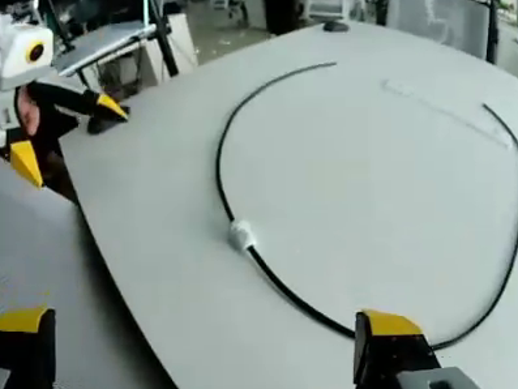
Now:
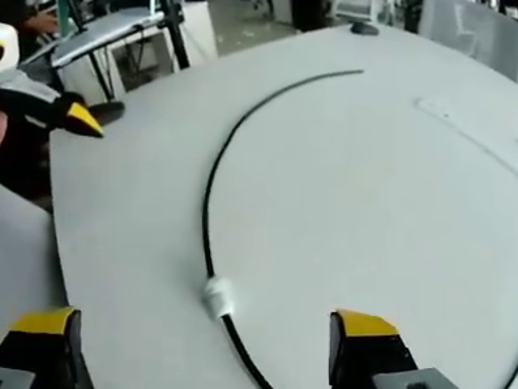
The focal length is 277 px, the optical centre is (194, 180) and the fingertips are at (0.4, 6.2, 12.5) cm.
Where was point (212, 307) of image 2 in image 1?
[237, 243]
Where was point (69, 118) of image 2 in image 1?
[99, 106]
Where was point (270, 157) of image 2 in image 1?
[266, 134]
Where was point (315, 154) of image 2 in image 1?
[302, 129]
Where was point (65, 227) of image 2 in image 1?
[93, 206]
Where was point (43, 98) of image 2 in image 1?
[75, 90]
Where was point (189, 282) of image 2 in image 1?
[214, 229]
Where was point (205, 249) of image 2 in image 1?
[224, 204]
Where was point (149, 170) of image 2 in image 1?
[163, 153]
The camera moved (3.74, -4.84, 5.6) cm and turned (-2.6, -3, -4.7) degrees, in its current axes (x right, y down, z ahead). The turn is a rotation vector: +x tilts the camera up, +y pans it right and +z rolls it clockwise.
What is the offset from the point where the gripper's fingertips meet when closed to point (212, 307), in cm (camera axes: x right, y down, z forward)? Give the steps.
Same point in image 1: (237, 243)
Lens distortion: too large to triangulate
Depth by eye ≈ 20.1 cm
Right of the camera ≈ 1.3 cm
Down from the camera ≈ 9.9 cm
From the fingertips = (right, down, depth) − fingertips = (1.3, 9.9, 20.1) − (0.4, 6.2, 12.5) = (0.9, 3.7, 7.6) cm
Would closing now pinch that exact spot? no
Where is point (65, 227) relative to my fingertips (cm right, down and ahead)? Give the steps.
Same point in image 1: (93, 206)
Lens distortion: too large to triangulate
Depth by eye ≈ 31.8 cm
Right of the camera ≈ -16.2 cm
Down from the camera ≈ 5.9 cm
From the fingertips = (right, down, depth) − fingertips = (-16.2, 5.9, 31.8) − (0.4, 6.2, 12.5) = (-16.6, -0.3, 19.3) cm
Would closing now pinch that exact spot? no
